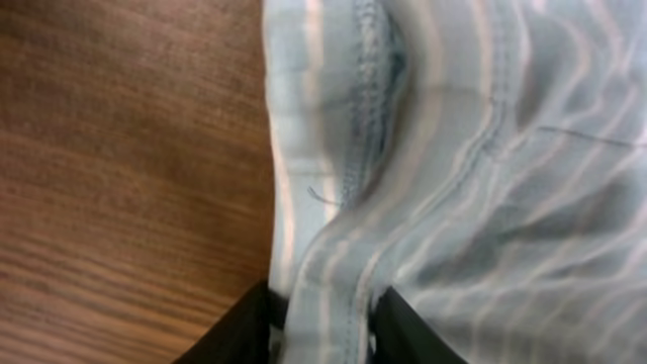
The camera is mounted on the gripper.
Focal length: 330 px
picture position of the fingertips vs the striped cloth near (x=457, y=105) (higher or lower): Lower.
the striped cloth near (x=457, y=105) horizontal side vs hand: Right.
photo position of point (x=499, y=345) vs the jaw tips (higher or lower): Lower.
